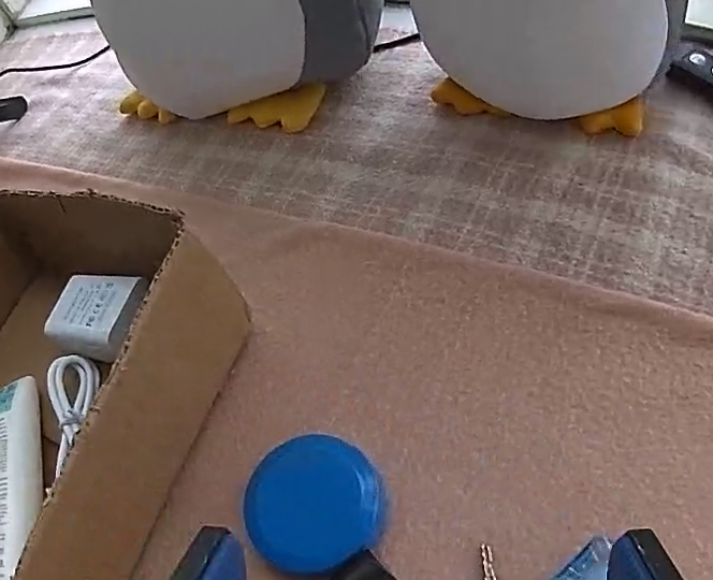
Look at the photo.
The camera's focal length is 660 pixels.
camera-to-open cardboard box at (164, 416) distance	22.9 centimetres.
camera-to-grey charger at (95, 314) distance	27.1 centimetres.
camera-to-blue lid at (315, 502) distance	21.4 centimetres.
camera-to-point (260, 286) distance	29.1 centimetres.
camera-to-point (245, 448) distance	24.8 centimetres.
